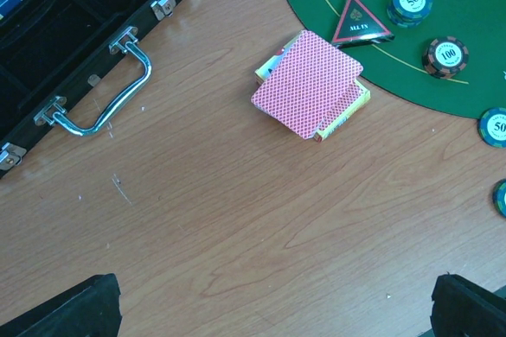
1. Which way should the end effector shift to line up with the blue chip located at (498, 123), left or right? Tell me briefly.
Right.
2. remaining fingertip advance to the blue chip located at (498, 123) in centimetres? Tell me briefly.
24.7 cm forward.
3. Give me the in-plane correction for aiming the gripper at the black red-edged triangle marker located at (360, 26). Use centimetres. Tell me briefly.
Shift 8.5 cm to the right and 6.5 cm up.
